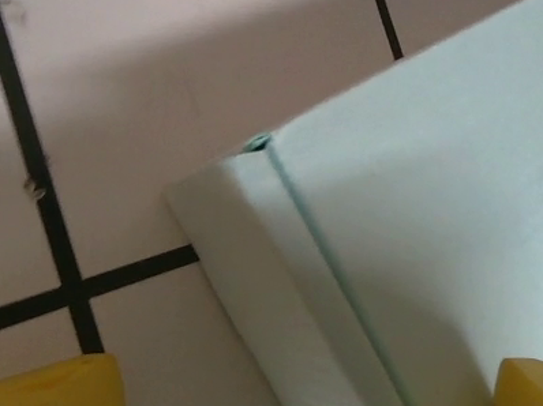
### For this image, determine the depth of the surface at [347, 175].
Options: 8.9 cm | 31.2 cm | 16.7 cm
8.9 cm

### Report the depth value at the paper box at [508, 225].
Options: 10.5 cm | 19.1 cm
10.5 cm

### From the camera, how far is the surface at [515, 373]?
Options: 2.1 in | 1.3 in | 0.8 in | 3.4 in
3.4 in

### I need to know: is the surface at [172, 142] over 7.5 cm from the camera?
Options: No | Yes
Yes

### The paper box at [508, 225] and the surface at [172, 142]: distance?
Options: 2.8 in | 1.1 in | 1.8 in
2.8 in

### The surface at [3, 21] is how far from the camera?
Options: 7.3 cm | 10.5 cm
10.5 cm

